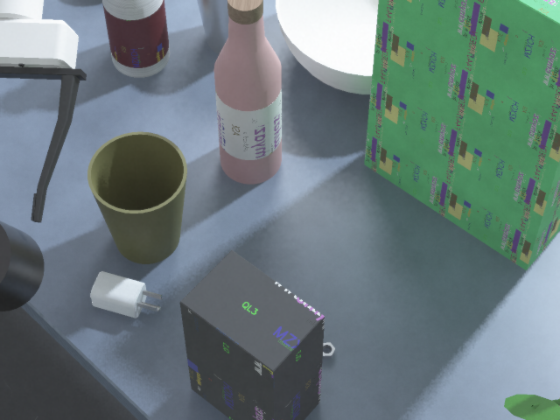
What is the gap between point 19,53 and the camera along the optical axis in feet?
3.59

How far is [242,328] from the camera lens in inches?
40.09

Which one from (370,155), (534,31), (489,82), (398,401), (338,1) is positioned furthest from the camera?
(338,1)

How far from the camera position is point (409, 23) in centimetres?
108.9

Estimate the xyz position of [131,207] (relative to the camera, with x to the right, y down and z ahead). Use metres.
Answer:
(-0.140, -0.002, 1.251)

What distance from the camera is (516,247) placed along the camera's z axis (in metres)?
1.21

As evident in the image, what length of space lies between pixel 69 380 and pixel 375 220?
86.0cm

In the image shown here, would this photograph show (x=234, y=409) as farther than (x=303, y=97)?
No

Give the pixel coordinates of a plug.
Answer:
(122, 295)

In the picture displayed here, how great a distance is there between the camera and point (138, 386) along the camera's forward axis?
116.3 cm

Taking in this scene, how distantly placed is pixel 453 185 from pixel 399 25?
0.18 metres

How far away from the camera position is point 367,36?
54.24 inches

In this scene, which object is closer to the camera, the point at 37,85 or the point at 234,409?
the point at 234,409

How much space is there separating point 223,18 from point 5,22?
0.892 feet

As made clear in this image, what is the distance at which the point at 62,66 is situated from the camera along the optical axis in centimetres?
109.9

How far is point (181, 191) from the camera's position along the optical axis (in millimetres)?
1153

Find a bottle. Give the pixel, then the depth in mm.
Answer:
(248, 97), 1168 mm

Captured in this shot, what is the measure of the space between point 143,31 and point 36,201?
0.28 metres

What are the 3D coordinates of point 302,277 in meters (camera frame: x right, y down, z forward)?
(0.021, 0.062, 1.223)
